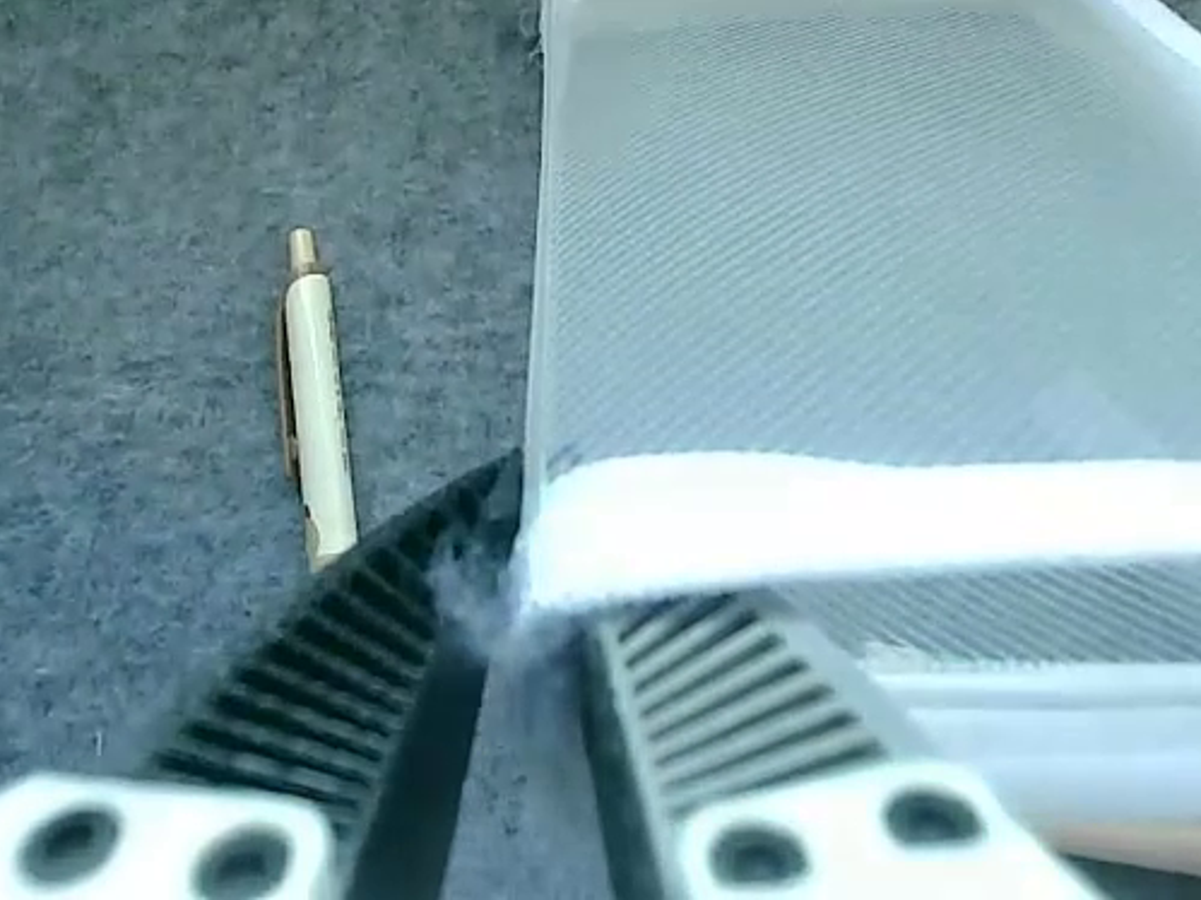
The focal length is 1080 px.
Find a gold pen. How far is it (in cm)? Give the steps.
Position in the image: (314, 407)
Edges: (279, 402), (342, 395)
Size in pixels = √((342 - 279)² + (402 - 395)²) = 63 px
True size ≈ 1.4 cm
Distance from the camera = focal length × true size / size in pixels = 1080 × 1.4 / 63 = 24.0 cm
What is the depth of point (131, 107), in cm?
27.2
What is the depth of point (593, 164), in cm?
24.7
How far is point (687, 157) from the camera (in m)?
0.244
